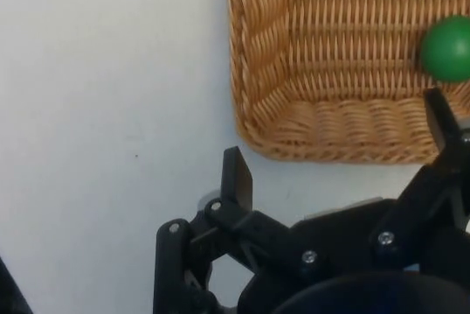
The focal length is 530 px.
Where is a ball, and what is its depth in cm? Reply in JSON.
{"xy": [454, 46], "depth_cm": 34.2}
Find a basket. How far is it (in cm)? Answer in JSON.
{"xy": [330, 81], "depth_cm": 39.3}
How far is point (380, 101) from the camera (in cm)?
39.4
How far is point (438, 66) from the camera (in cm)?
35.1
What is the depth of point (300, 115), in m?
0.39
